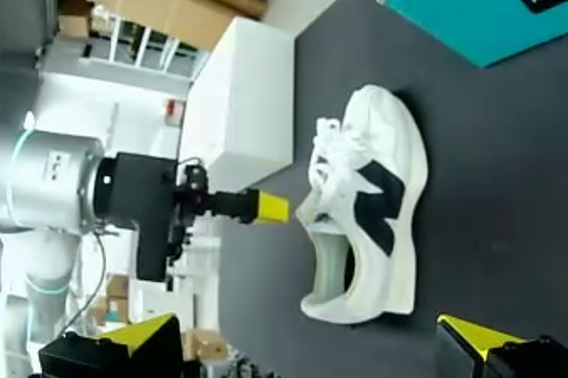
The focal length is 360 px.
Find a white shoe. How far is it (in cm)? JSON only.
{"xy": [368, 157], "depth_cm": 39.4}
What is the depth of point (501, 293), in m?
0.294
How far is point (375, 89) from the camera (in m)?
0.423
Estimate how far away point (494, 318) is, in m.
0.295
